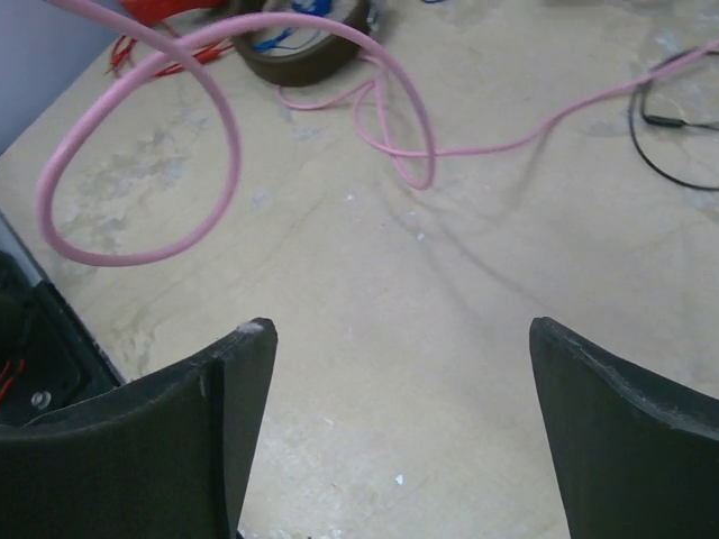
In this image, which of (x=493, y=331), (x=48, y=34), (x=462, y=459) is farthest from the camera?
(x=48, y=34)

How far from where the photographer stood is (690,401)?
77mm

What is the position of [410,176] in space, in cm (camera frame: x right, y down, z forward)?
(4.0, -7.2, 37.9)

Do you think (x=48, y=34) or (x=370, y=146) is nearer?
(x=370, y=146)

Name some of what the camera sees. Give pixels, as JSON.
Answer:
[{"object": "thin pink cable", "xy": [233, 157]}]

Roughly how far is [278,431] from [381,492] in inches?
3.32

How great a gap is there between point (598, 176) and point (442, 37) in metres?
0.19

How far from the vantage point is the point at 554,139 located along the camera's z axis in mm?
346

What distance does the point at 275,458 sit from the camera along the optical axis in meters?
0.33

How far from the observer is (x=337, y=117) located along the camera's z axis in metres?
0.43

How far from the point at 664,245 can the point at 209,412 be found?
0.967 feet

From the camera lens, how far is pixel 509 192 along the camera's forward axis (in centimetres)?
34.3

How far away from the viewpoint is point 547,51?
0.38 m

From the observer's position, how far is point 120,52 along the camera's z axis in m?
0.59

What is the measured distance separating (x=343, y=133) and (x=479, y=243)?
0.16 meters

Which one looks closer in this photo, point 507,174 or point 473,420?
point 473,420

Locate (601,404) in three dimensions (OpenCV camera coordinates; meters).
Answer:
(0.048, 0.027, 0.092)

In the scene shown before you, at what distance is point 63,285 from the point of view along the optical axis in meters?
0.47
